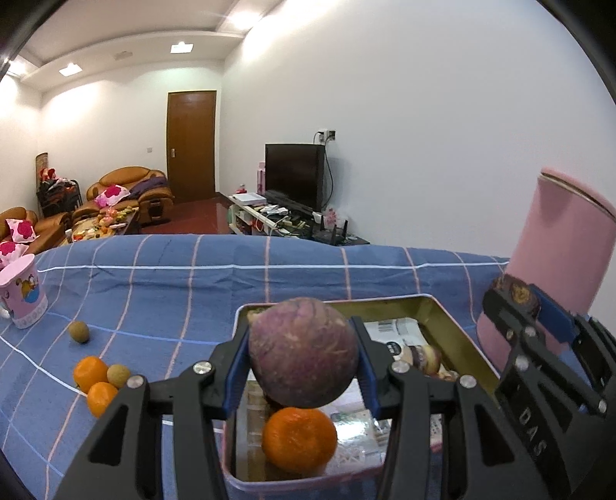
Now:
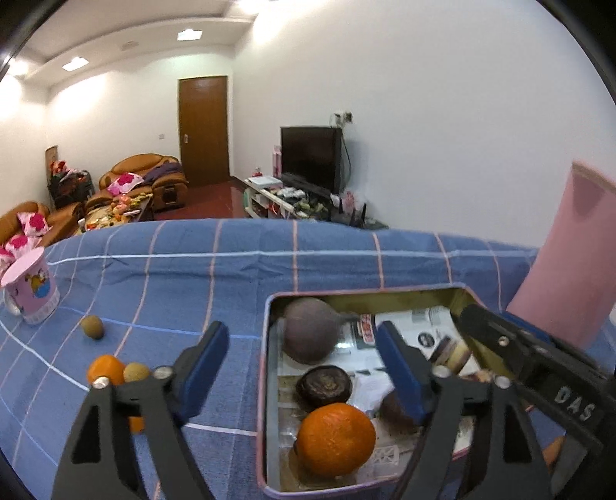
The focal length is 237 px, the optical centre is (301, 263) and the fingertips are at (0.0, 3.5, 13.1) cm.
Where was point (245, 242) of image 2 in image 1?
[221, 257]
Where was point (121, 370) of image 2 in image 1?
[105, 371]
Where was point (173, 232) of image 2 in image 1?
[156, 246]
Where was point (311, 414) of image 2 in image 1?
[274, 414]
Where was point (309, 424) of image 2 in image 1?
[272, 423]
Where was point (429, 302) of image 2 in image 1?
[396, 313]
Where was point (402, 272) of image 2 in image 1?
[369, 284]
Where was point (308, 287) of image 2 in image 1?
[279, 298]
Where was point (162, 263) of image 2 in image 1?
[145, 274]
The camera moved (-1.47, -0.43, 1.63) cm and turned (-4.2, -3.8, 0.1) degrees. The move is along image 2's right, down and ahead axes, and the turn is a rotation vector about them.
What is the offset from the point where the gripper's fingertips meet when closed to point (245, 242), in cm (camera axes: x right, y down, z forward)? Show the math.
In image 1: (221, 257)
Lens distortion: small
Corrected for the turn = (221, 257) rotated by (4.2, 3.8, -0.1) degrees = (238, 240)
Parallax in x = 238 - 245 = -7 px, too small to triangulate
Estimated depth ≈ 25.4 cm
Right of the camera = (x - centre x) * depth / focal length = (245 - 301) * 25.4 / 237 = -6.0 cm
Down from the camera = (y - centre y) * depth / focal length = (242 - 263) * 25.4 / 237 = -2.3 cm
From the fingertips = (right, down, depth) - fingertips = (-6.0, -2.3, 25.4) - (0.0, 3.5, 13.1) = (-6.0, -5.8, 12.3) cm
Between the fingers? no
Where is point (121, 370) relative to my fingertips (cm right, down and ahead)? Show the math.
In image 1: (105, 371)
Lens distortion: too large to triangulate
Estimated depth ≈ 13.6 cm
Right of the camera ≈ -14.7 cm
Down from the camera ≈ 8.8 cm
From the fingertips = (right, down, depth) - fingertips = (-14.7, 8.8, 13.6) - (0.0, 3.5, 13.1) = (-14.7, 5.3, 0.5) cm
Between the fingers? no
